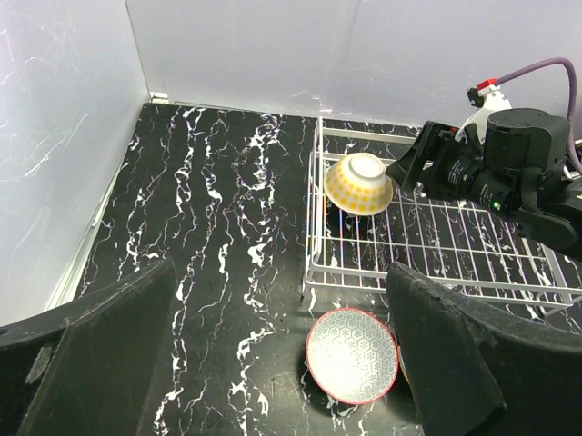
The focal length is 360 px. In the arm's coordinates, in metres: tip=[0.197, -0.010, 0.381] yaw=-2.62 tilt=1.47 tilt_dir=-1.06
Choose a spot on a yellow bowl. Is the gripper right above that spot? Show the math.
Yellow bowl: at (358, 186)
Where the gripper would land: (250, 396)
Gap right in the image ≈ 0.149 m
Gap up in the image ≈ 0.291 m
Image right, in the arm's axes = (cos(yaw), sin(yaw)) = (cos(-2.62), sin(-2.62)) = (-0.867, -0.498)
Image up, in the arm's axes = (-sin(yaw), cos(yaw)) = (0.498, -0.867)
Move = gap right × image right + gap up × image up = 0.149 × (-0.867, -0.498) + 0.291 × (0.498, -0.867) = (0.016, -0.326) m
Goal = tip + move = (0.197, -0.010) + (0.016, -0.326) = (0.213, -0.336) m
Length of the move = √(0.016² + (-0.326)²) = 0.326 m
Lined up (within 0.02 m)? 0.326 ≥ 0.02, so no
